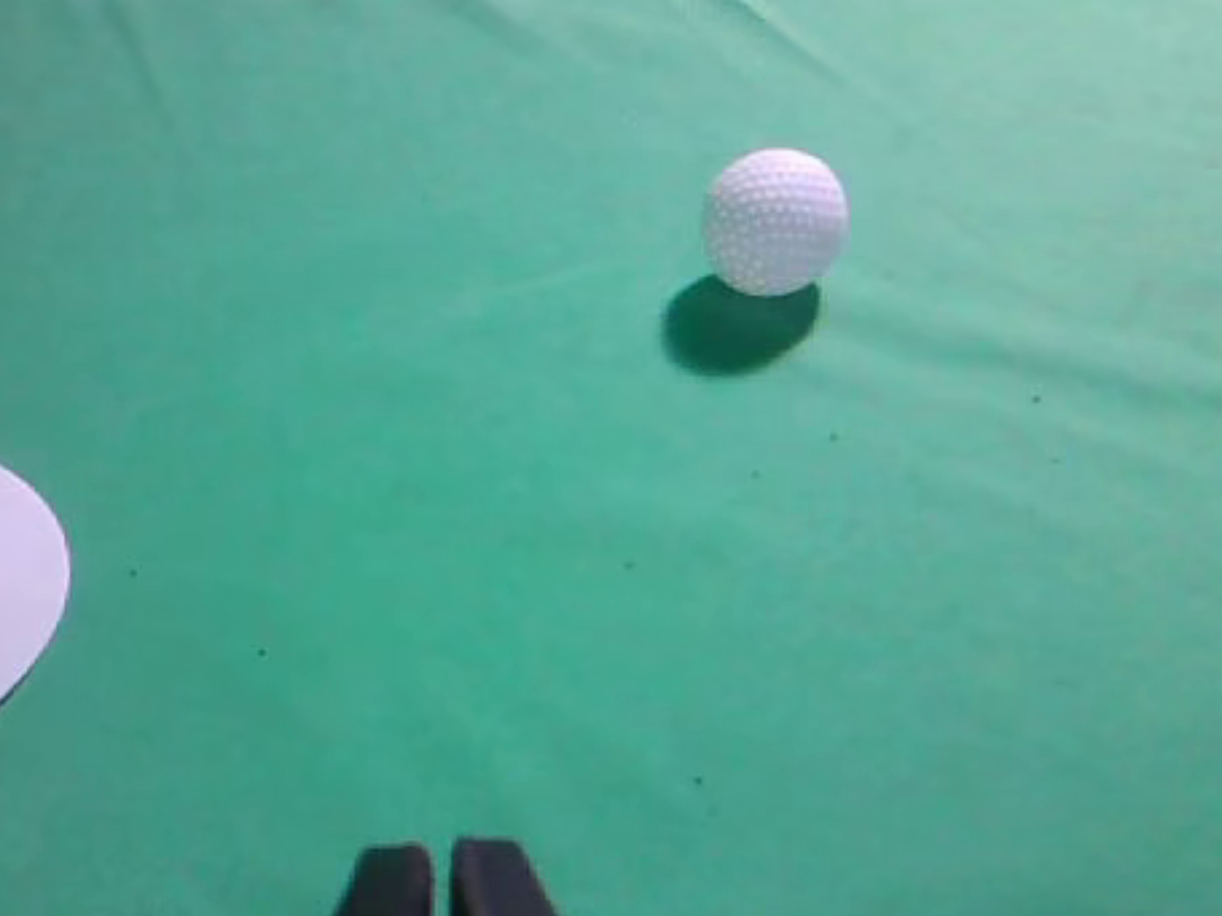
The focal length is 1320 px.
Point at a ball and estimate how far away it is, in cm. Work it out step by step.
Position in the image: (777, 205)
Opposite edges: (776, 149), (776, 294)
Apparent span = 294 - 149 = 145 px
Real span ≈ 3.8 cm
Distance = focal length * real span / apparent span = 1320 * 3.8 / 145 = 34.6 cm
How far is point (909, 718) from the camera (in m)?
0.28
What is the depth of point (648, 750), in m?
0.28
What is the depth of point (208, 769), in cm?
29.1
